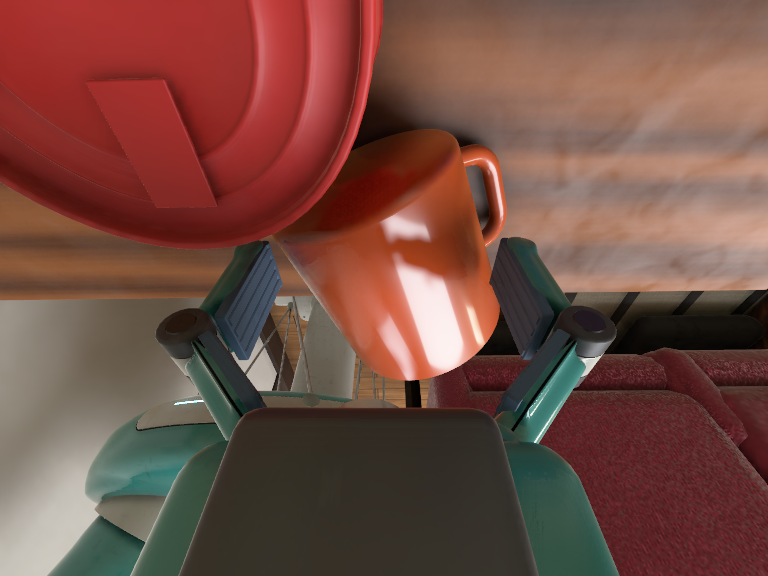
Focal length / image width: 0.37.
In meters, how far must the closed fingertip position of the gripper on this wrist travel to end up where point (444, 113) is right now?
0.10

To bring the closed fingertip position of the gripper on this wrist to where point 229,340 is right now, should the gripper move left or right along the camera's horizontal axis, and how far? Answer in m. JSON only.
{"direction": "left", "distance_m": 0.053}

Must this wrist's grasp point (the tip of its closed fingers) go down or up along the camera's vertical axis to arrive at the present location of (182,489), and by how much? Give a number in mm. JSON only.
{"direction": "down", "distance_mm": 44}

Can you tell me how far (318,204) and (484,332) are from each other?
106mm

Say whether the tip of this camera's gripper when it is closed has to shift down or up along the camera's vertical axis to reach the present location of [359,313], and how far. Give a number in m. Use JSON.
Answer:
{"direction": "down", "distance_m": 0.024}

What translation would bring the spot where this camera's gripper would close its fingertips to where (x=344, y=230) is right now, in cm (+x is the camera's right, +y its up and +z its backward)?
(-1.4, 0.9, 2.6)

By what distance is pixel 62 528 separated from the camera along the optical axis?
531mm

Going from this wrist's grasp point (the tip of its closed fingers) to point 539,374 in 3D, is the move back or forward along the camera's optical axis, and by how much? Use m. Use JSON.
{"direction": "back", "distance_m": 0.058}

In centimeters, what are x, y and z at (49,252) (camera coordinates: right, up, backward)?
(-25.6, 2.7, -23.4)

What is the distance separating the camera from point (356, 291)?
12.9 cm

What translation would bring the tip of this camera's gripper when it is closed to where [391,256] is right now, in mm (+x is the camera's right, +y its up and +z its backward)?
(3, 0, 18)

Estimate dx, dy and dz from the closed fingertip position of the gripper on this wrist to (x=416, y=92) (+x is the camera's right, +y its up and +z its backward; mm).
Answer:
(17, 92, -27)

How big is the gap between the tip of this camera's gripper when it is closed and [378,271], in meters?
0.02

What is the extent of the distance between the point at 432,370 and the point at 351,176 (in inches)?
4.17

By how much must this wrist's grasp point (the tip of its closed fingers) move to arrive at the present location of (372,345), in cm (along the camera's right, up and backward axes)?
(-0.6, -4.1, -2.0)

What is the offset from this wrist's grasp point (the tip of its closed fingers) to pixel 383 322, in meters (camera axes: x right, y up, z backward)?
(0.000, -0.028, -0.004)

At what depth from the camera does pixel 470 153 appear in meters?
0.17

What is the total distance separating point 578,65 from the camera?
154mm

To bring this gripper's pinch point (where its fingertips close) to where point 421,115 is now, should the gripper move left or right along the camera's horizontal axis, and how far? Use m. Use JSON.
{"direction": "right", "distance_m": 0.021}

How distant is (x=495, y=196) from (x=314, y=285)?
0.13 m
